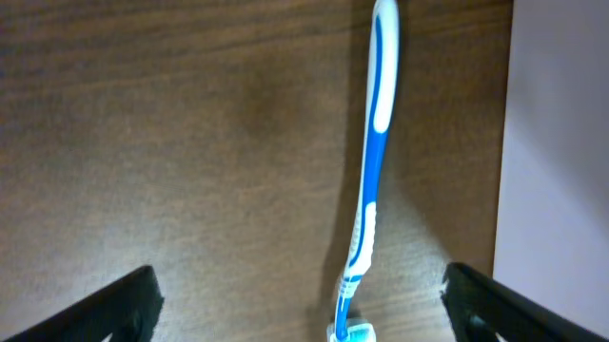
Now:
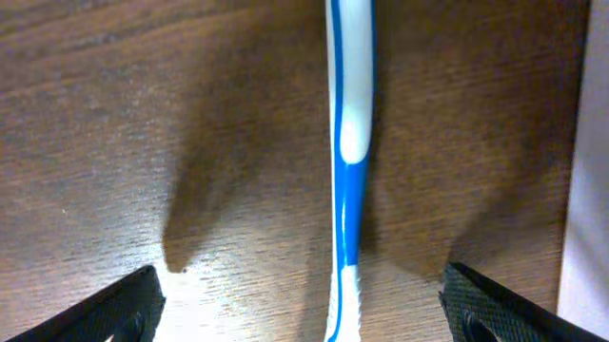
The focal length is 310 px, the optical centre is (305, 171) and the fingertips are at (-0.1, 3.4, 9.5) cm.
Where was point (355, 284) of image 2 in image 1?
[373, 217]
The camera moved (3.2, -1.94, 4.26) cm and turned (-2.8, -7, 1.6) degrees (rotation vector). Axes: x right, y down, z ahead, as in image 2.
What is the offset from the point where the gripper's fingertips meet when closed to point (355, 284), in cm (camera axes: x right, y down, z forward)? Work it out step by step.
Match in image 1: (373, 217)
Lens distortion: small
Corrected for the turn = (373, 217) rotated by (2.8, 7, -1.6) degrees = (415, 200)
Disparity in y = 200 - 284 = -84 px
Pixels from centre = 200 - 171 = 29 px
Depth = (focal length * move down - pixels from centre * move ahead) / disparity = (310 * (-1.94) - 29 * 4.26) / (-84) = (-601.4 - 123.54) / (-84) = -724.94 / (-84) = 8.6 cm
Right of the camera = (x - centre x) * depth / focal length = (355 - 305) * 8.6 / 310 = 1.4 cm
Down from the camera = (y - centre y) * depth / focal length = (284 - 171) * 8.6 / 310 = 3.1 cm
Offset = (right, down, depth) - fingertips = (1.4, 3.1, 8.6) - (-0.1, 3.4, 9.5) = (1.5, -0.3, -0.9) cm
Would closing now pinch that exact spot? yes
